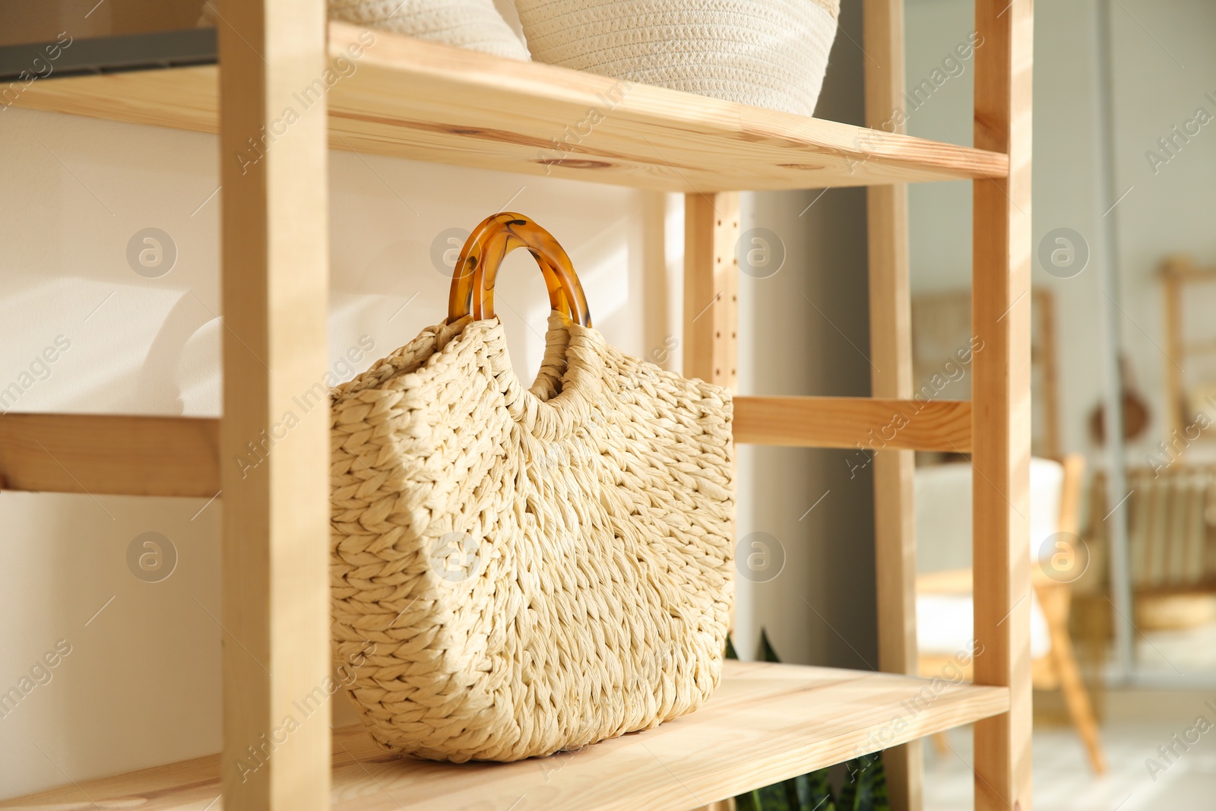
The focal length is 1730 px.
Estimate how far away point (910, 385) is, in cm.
189.7
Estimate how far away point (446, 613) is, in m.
1.128
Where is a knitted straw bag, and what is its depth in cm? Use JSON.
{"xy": [527, 529], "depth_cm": 119.8}
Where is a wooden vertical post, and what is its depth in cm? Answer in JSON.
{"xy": [710, 287], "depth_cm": 165.0}
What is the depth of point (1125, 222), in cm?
182.2
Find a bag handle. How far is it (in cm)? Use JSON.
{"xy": [492, 255], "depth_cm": 124.2}
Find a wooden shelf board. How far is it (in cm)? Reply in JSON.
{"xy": [540, 125], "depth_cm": 118.8}
